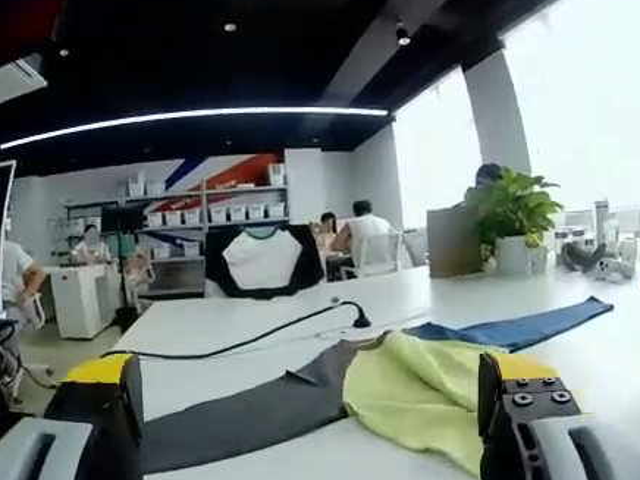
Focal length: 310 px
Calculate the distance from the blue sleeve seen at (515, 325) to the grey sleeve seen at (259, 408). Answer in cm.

The distance is about 45.9 cm.

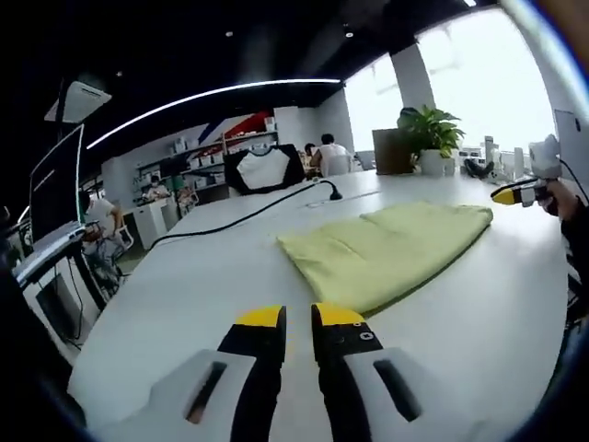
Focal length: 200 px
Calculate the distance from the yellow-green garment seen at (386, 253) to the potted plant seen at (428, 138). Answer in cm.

The distance is about 82.7 cm.

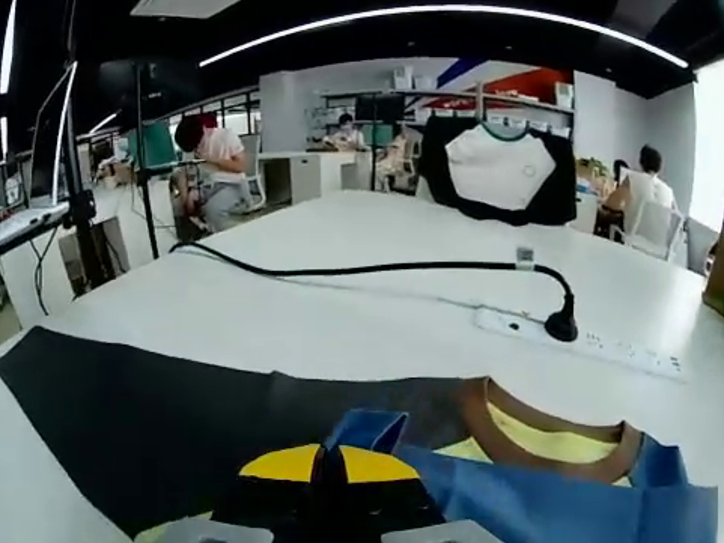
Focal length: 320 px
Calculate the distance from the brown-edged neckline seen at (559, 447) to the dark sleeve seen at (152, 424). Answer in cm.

The distance is about 25.3 cm.

